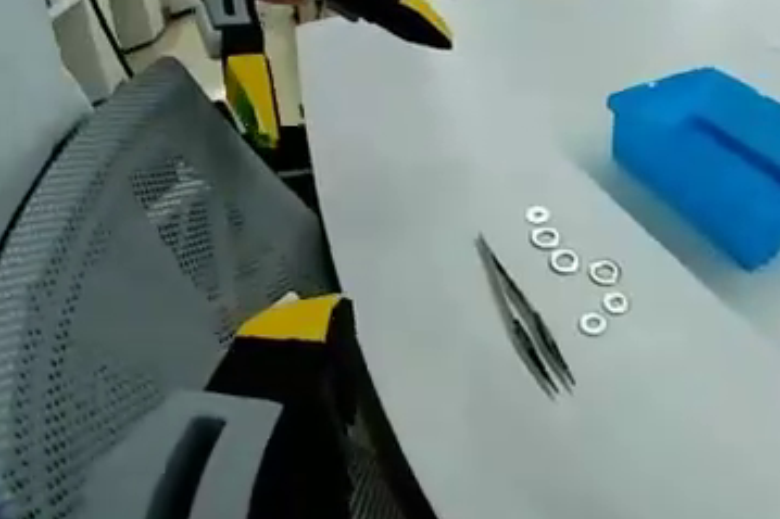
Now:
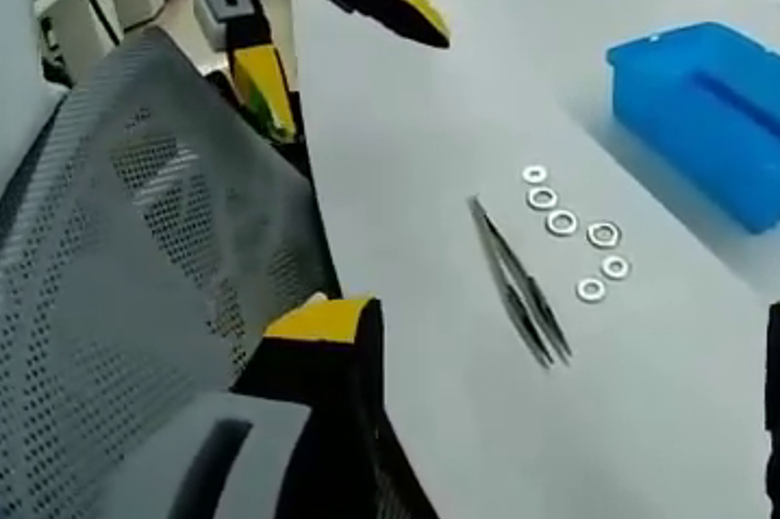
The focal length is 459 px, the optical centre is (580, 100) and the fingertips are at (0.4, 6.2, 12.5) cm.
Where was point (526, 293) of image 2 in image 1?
[532, 327]
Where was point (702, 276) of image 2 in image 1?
[699, 312]
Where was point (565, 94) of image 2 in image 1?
[565, 138]
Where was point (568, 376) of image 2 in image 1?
[571, 407]
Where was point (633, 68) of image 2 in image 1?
[632, 113]
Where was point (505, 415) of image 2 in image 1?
[512, 442]
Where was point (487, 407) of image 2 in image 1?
[495, 434]
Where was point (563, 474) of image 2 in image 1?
[569, 497]
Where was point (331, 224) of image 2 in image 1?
[339, 257]
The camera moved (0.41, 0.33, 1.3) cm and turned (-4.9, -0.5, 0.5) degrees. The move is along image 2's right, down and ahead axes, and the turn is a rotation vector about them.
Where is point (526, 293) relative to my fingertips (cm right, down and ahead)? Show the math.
In image 1: (532, 327)
Lens distortion: too large to triangulate
Estimated depth: about 22.0 cm
Right of the camera: about -2.8 cm
Down from the camera: about 9.9 cm
Offset = (right, down, depth) - fingertips = (-2.8, 9.9, 22.0) - (0.4, 6.2, 12.5) = (-3.2, 3.7, 9.5) cm
Between the fingers? no
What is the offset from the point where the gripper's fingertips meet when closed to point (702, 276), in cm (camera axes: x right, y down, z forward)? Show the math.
In image 1: (699, 312)
Lens distortion: too large to triangulate
Estimated depth: about 22.9 cm
Right of the camera: about 6.6 cm
Down from the camera: about 9.6 cm
Offset = (right, down, depth) - fingertips = (6.6, 9.6, 22.9) - (0.4, 6.2, 12.5) = (6.2, 3.4, 10.4) cm
Between the fingers? no
